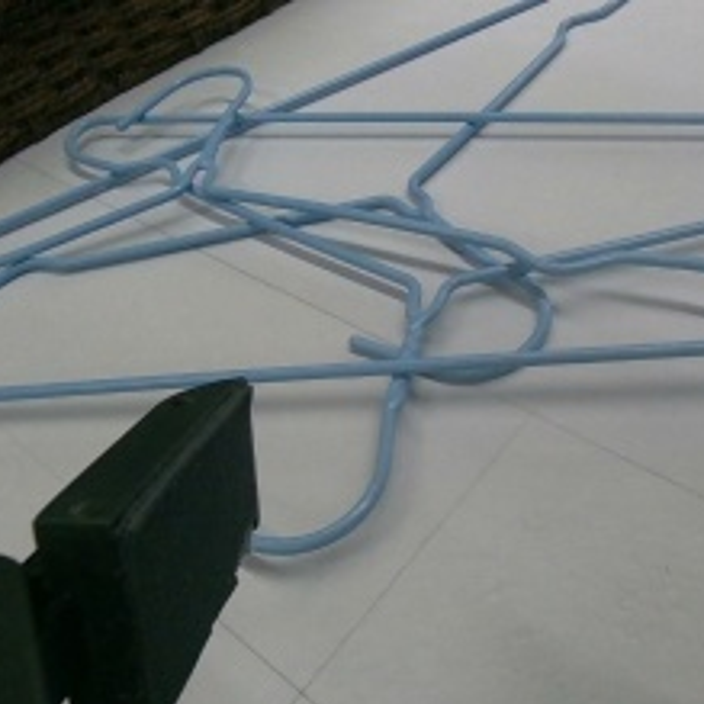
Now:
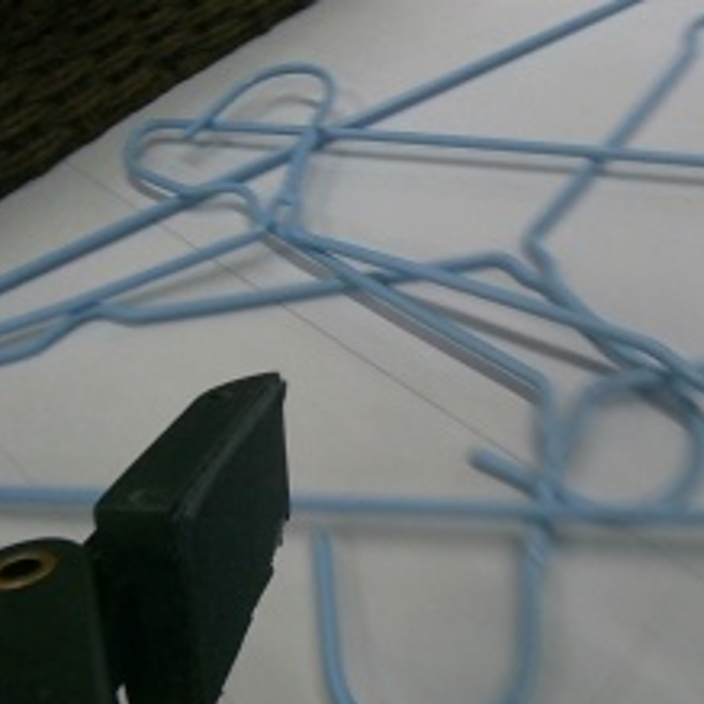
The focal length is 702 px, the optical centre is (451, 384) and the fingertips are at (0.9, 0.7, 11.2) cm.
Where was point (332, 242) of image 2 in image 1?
[241, 192]
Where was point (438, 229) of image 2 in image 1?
[336, 184]
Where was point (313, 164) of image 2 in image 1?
[233, 144]
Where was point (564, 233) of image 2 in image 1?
[442, 179]
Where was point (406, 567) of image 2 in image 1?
[287, 427]
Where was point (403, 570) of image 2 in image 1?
[284, 429]
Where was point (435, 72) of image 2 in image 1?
[345, 70]
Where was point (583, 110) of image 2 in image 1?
[468, 91]
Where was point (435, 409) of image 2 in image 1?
[321, 313]
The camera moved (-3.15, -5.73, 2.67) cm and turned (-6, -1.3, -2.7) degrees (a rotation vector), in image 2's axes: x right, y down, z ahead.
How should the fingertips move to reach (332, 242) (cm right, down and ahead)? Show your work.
Same point in image 1: (241, 192)
Lens distortion: small
Corrected for the turn = (241, 192) rotated by (6, 1.3, 2.7) degrees = (262, 102)
Parallax in y = 102 - 242 = -140 px
Pixels from centre = 102 - 384 = -282 px
Depth = (focal length * move down - pixels from centre * move ahead) / parallax = (702 * (-5.73) - (-282) * 2.67) / (-140) = (-4022.46 - (-752.94)) / (-140) = -3269.52 / (-140) = 23.4 cm
Right of the camera = (x - centre x) * depth / focal length = (332 - 451) * 23.4 / 702 = -4.0 cm
Down from the camera = (y - centre y) * depth / focal length = (242 - 384) * 23.4 / 702 = -4.7 cm
Offset = (right, down, depth) - fingertips = (-4.0, -4.7, 23.4) - (0.9, 0.7, 11.2) = (-4.9, -5.4, 12.2) cm
Between the fingers? no
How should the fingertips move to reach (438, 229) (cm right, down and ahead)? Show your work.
Same point in image 1: (336, 184)
Lens distortion: small
Corrected for the turn = (336, 184) rotated by (6, 1.3, 2.7) degrees = (360, 98)
Parallax in y = 98 - 229 = -131 px
Pixels from centre = 98 - 384 = -286 px
Depth = (focal length * move down - pixels from centre * move ahead) / parallax = (702 * (-5.73) - (-286) * 2.67) / (-131) = (-4022.46 - (-763.62)) / (-131) = -3258.84 / (-131) = 24.9 cm
Right of the camera = (x - centre x) * depth / focal length = (438 - 451) * 24.9 / 702 = -0.5 cm
Down from the camera = (y - centre y) * depth / focal length = (229 - 384) * 24.9 / 702 = -5.5 cm
Offset = (right, down, depth) - fingertips = (-0.5, -5.5, 24.9) - (0.9, 0.7, 11.2) = (-1.4, -6.2, 13.7) cm
Between the fingers? no
